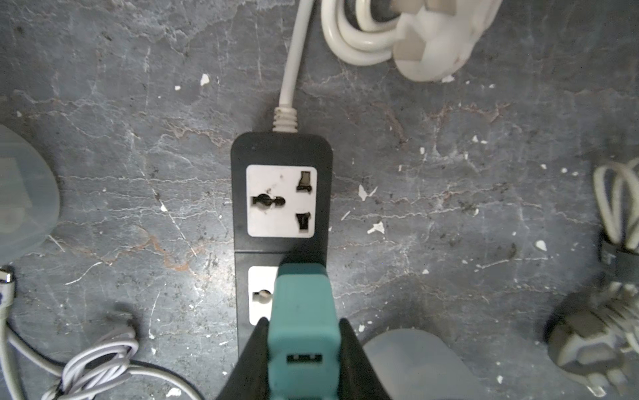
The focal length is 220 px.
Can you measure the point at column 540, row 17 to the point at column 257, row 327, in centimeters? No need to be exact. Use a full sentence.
Taking depth into account, the point at column 540, row 17 and the point at column 257, row 327 are 20 cm apart.
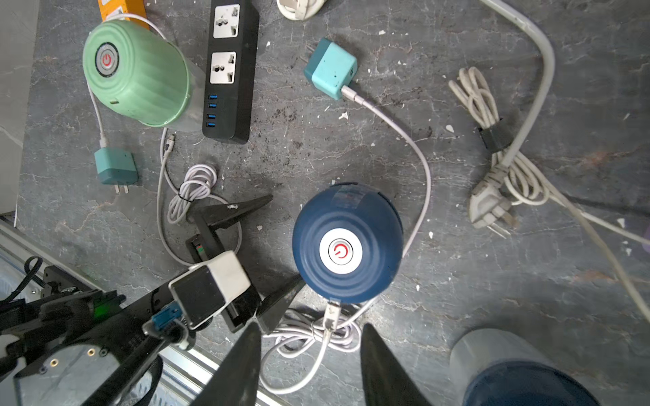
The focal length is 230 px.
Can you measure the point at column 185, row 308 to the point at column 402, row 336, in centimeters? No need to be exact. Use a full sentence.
Taking depth into account, the point at column 185, row 308 and the point at column 402, row 336 are 23 cm apart.
